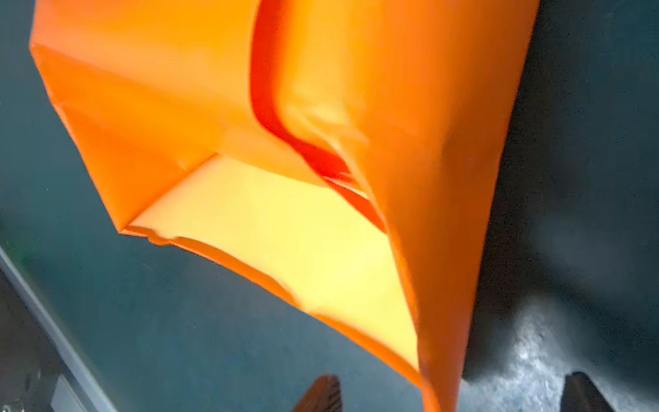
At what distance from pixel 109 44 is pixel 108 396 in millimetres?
222

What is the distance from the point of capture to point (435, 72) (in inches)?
3.59

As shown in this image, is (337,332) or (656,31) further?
(337,332)

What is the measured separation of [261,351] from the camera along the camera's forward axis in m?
0.219

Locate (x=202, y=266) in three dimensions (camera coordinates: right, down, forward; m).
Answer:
(-0.058, 0.026, 0.245)

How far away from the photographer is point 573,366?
0.420 ft

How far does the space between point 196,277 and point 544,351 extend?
17.3cm

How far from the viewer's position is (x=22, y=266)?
37.1 centimetres

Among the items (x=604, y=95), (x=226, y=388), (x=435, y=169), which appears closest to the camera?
(x=435, y=169)

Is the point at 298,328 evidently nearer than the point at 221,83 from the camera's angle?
No

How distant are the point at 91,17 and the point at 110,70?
0.062 feet

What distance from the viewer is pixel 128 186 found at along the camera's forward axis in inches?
8.45

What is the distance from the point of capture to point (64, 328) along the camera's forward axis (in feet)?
1.090

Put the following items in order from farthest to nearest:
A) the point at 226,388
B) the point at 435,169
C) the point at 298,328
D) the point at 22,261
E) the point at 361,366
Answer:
the point at 22,261 → the point at 226,388 → the point at 298,328 → the point at 361,366 → the point at 435,169

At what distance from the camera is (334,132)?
0.090 m

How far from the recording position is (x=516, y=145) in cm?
13.5

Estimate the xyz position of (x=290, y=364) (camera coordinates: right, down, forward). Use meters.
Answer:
(-0.013, 0.062, 0.208)

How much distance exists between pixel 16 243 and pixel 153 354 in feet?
0.553

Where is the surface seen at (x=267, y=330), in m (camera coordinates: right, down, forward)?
(-0.024, 0.050, 0.216)

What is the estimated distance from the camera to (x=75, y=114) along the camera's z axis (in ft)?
0.618

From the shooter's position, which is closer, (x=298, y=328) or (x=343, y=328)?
(x=343, y=328)

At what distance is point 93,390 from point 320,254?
0.189m

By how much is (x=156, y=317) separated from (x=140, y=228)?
0.059 m
